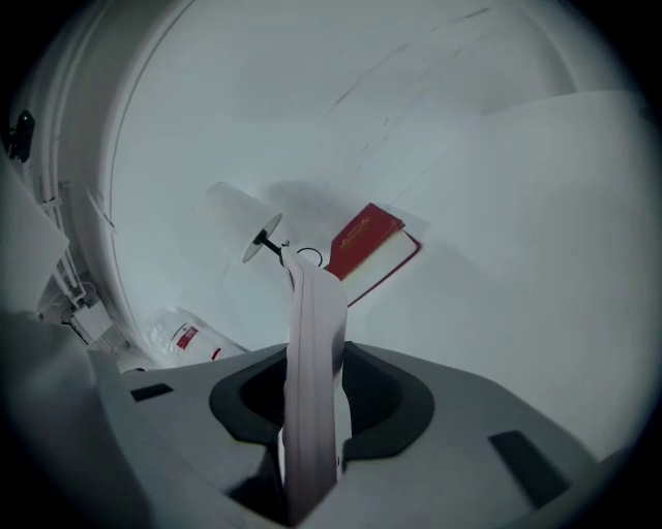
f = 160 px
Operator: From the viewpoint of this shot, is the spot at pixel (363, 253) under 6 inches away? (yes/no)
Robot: No.
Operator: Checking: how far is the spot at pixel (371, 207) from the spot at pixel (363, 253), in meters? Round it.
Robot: Roughly 0.19 meters.
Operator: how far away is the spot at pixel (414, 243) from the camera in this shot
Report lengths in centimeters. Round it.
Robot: Close to 21 centimeters.
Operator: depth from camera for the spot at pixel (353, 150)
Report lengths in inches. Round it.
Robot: That's 14 inches.
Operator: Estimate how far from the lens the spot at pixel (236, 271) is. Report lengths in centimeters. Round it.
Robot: It's 59 centimeters away.
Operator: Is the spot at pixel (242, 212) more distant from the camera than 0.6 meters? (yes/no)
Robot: No.
